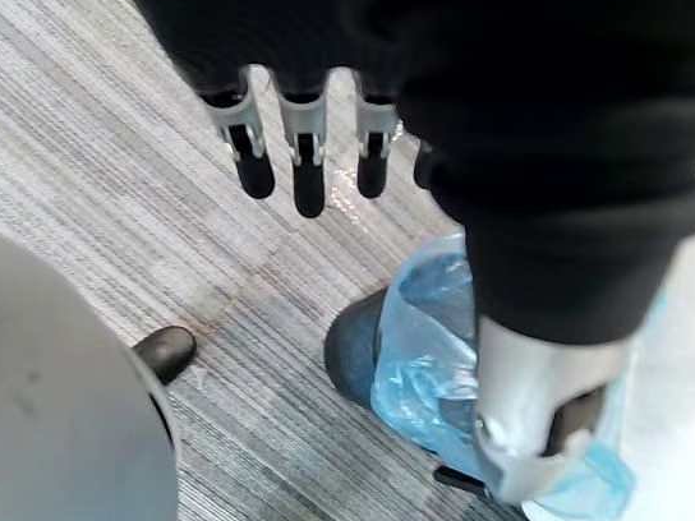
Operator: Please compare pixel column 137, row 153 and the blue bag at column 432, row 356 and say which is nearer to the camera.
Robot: That would be the blue bag at column 432, row 356.
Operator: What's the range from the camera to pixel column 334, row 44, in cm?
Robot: Close to 6.4 centimetres.
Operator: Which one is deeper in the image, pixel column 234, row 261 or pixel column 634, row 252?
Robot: Pixel column 234, row 261, I'd say.
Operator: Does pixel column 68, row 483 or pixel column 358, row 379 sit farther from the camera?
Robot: It would be pixel column 358, row 379.
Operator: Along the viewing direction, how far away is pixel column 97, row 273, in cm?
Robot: Looks like 51.2 centimetres.
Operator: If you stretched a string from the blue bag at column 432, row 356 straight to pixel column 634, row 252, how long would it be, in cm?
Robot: 24.3 centimetres or so.
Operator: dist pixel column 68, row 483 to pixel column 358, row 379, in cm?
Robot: Best guess: 37.9 centimetres.
